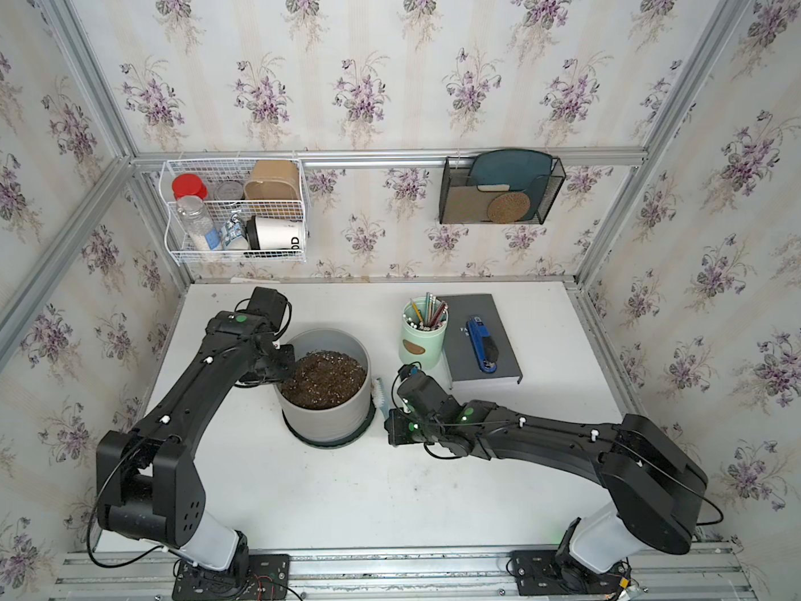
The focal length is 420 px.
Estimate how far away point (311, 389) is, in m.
0.88
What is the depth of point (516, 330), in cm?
110.4
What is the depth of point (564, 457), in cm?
50.5
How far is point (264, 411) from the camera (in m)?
0.96
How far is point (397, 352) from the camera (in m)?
1.06
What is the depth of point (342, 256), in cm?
121.1
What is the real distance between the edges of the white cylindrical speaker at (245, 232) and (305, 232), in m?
0.13
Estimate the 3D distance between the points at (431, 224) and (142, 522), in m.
0.94
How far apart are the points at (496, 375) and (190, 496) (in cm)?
72.2
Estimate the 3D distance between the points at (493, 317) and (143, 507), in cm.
89.5
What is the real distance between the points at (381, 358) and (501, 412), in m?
0.47
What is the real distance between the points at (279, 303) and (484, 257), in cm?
73.2
